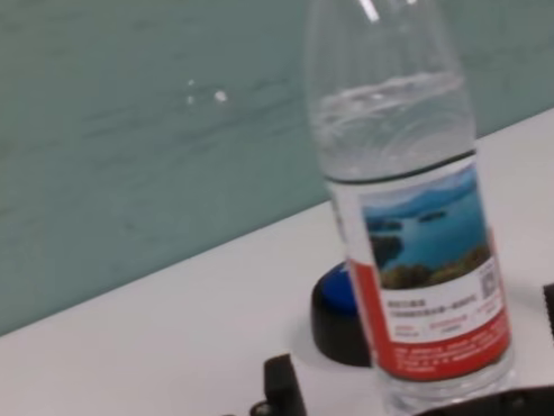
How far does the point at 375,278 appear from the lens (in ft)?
0.886

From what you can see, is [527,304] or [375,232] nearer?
[375,232]

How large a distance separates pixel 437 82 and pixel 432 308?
87mm

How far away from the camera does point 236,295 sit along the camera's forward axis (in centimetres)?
49.0

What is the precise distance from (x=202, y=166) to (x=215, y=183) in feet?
0.062

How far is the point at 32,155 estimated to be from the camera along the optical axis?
516mm

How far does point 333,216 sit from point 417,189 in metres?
0.339

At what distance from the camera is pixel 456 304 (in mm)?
265

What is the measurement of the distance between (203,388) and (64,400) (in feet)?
0.307

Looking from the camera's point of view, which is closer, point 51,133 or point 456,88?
point 456,88

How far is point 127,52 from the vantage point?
530 mm

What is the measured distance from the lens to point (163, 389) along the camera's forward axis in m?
0.396

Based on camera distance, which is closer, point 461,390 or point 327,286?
point 461,390

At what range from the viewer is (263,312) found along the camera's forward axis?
455 mm

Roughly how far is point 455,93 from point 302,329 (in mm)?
210

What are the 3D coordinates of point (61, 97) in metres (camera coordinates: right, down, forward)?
(-0.164, -0.084, 0.517)

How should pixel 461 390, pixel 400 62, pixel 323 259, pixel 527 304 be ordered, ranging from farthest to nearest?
pixel 323 259 > pixel 527 304 > pixel 461 390 > pixel 400 62

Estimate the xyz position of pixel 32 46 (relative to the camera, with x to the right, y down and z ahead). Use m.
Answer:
(-0.181, -0.119, 0.501)

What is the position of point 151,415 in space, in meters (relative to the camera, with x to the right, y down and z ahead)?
(-0.070, 0.115, 0.375)

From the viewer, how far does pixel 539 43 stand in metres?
0.698

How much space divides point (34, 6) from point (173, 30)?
0.344ft

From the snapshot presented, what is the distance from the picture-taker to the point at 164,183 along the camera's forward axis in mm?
564

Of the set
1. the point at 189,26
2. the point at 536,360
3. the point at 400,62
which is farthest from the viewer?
the point at 189,26
